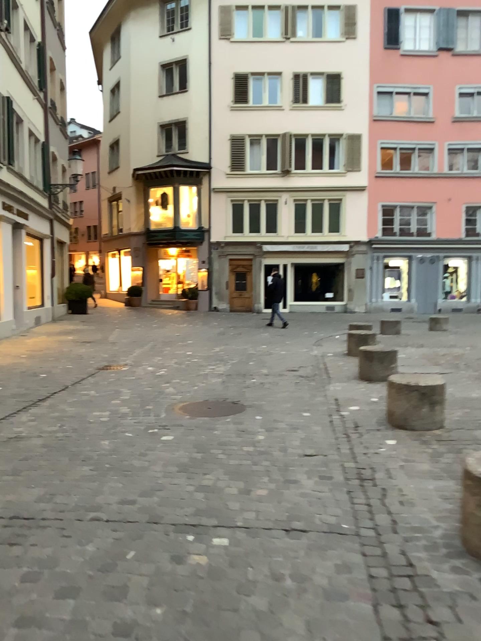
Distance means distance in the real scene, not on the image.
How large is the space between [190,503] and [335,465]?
116 centimetres

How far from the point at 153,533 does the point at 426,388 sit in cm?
295

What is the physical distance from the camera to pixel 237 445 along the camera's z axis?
415 cm

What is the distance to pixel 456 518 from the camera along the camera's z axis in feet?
9.37

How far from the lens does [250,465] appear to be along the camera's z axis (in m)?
3.70

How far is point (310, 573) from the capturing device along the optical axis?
2355 mm

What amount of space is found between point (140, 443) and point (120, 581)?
194cm

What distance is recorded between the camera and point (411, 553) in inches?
99.5

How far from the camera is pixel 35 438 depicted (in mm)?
4316

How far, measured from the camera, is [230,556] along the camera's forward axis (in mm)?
2486

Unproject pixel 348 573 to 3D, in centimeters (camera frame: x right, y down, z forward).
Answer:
(49, 116, 236)

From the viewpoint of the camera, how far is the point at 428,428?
4.55 metres

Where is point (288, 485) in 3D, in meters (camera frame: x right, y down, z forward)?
(0.31, 1.09, 3.35)

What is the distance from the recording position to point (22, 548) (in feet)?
8.31

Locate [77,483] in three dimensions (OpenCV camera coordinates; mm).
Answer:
(-1024, 1075, 3348)
